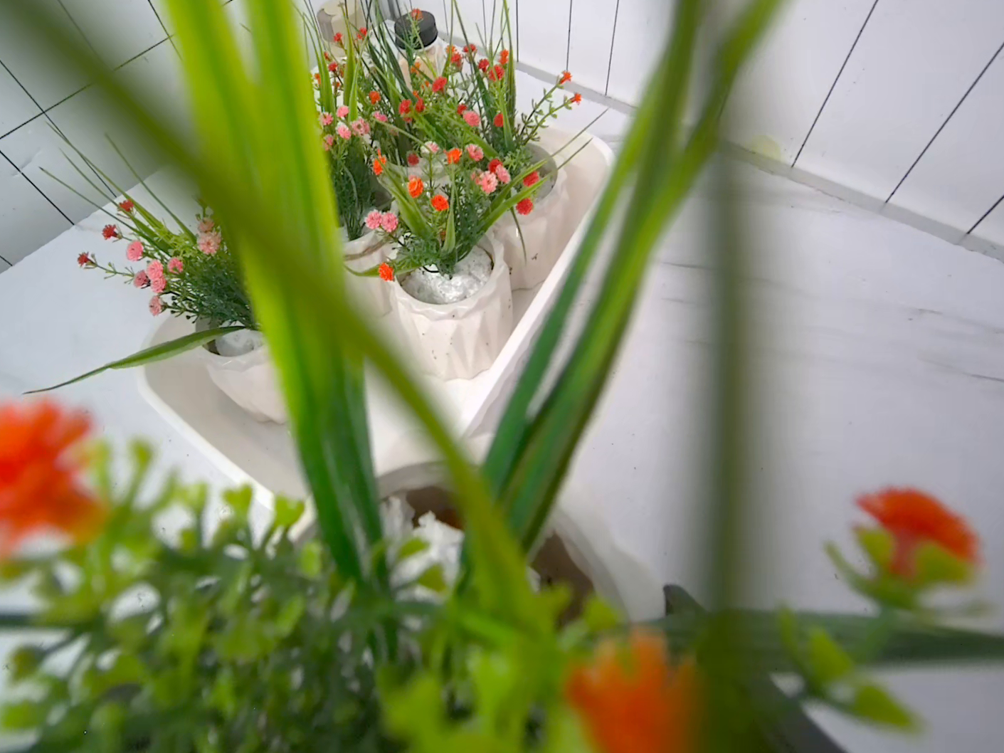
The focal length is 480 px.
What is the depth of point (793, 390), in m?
0.33
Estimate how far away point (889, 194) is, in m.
0.41
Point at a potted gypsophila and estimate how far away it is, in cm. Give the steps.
Position in the image: (449, 270)
Edge pixels: (417, 359), (464, 146)
Apparent span = √((464 - 417)² + (359 - 146)²) = 218 px
Physical span ≈ 14.8 cm
Depth = focal length · physical span / apparent span = 480 · 14.8 / 218 = 32.6 cm
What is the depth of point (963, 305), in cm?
33.6
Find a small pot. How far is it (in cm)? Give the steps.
Position in the image: (453, 335)
Edge pixels: (406, 343), (511, 291)
Apparent span = √((511 - 406)² + (343 - 291)²) = 117 px
Physical span ≈ 8.2 cm
Depth = focal length · physical span / apparent span = 480 · 8.2 / 117 = 33.6 cm
